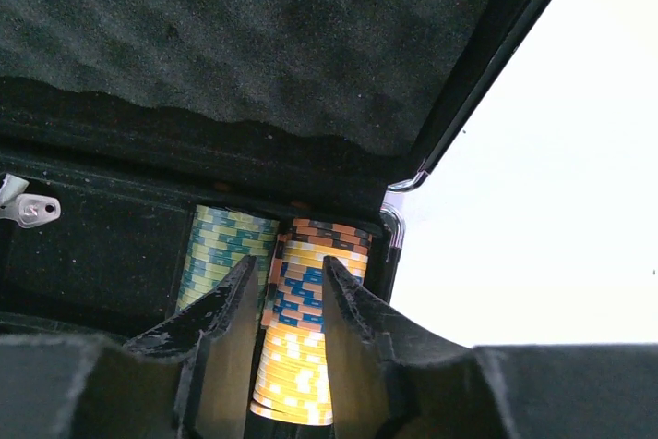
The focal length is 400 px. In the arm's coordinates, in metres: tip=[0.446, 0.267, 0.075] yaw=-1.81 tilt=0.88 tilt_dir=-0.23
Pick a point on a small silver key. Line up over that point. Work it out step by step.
Small silver key: at (24, 208)
Where the gripper would land: (290, 255)
Offset right in the picture ≈ -0.135 m
Offset up in the picture ≈ 0.021 m
Picture right, in the arm's axes = (cos(yaw), sin(yaw)) = (cos(-1.81), sin(-1.81)) = (-0.237, -0.972)
Picture up, in the arm's axes = (-sin(yaw), cos(yaw)) = (0.972, -0.237)
Move = offset right × picture right + offset up × picture up = -0.135 × (-0.237, -0.972) + 0.021 × (0.972, -0.237) = (0.052, 0.126) m
New position = tip + move = (0.446, 0.267) + (0.052, 0.126) = (0.498, 0.393) m
Distance to move = √(0.052² + 0.126²) = 0.136 m
Lined up to begin with (within 0.02 m)? 0.136 ≥ 0.02, so no
